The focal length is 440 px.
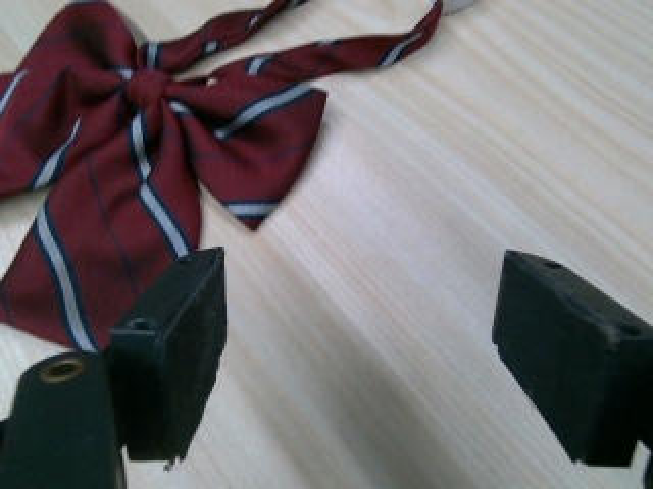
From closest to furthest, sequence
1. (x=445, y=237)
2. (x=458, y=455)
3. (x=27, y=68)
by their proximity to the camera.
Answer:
(x=458, y=455) < (x=445, y=237) < (x=27, y=68)

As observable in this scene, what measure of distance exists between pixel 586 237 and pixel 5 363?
199 millimetres

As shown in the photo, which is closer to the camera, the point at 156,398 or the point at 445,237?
the point at 156,398

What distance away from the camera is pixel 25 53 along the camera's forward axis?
187 mm

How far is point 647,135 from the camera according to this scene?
16.8 cm

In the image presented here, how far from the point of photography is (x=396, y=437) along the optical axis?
13.1 centimetres

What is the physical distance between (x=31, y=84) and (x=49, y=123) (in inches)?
0.74

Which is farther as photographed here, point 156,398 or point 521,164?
point 521,164

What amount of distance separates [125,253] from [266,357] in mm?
60

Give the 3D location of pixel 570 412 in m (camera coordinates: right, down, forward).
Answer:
(0.041, 0.028, 0.075)

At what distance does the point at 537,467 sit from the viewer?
0.128 m

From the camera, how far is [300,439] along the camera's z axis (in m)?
0.131

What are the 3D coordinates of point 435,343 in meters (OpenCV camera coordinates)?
(0.035, 0.031, 0.141)

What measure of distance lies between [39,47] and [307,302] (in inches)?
6.07

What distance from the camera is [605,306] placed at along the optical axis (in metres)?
0.073

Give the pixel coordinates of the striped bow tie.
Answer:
(131,113)

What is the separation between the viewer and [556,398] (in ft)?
0.260

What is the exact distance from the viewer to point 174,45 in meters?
0.178
